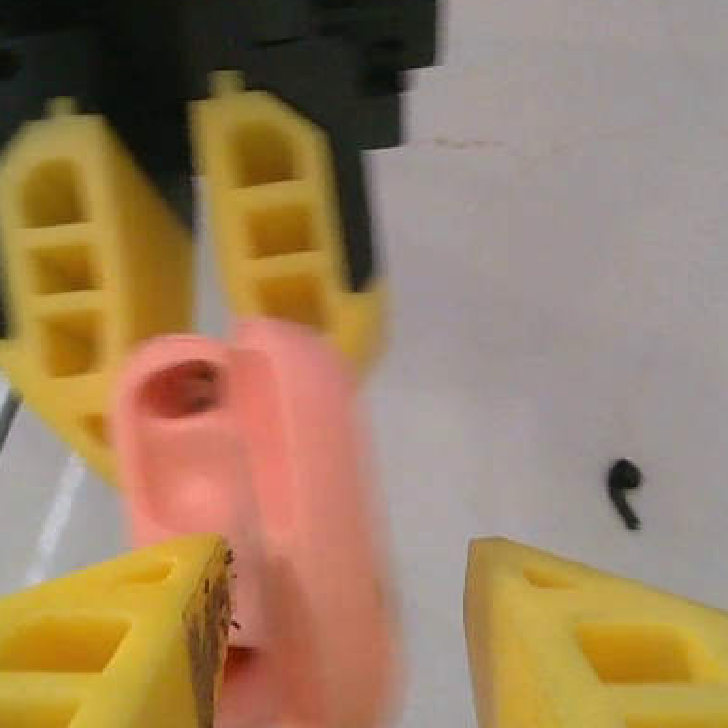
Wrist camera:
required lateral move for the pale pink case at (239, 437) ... left
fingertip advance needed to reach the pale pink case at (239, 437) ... 0.5 inches
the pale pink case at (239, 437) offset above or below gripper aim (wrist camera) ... 0.4 inches up
